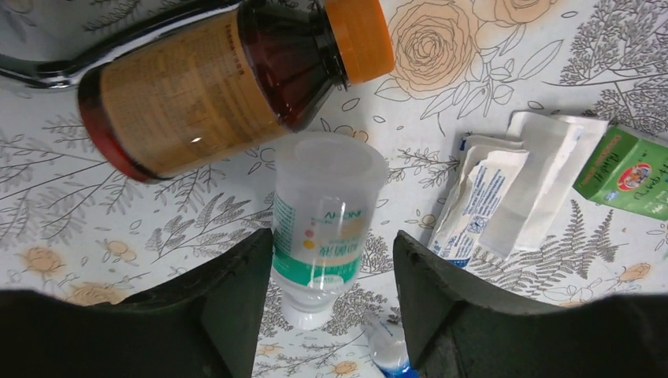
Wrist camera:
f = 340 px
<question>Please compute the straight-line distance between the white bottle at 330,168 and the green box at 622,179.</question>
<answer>14 centimeters or so.</answer>
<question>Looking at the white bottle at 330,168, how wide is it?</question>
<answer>roughly 4 centimeters</answer>
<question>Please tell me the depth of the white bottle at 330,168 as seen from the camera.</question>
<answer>12 centimeters from the camera.</answer>
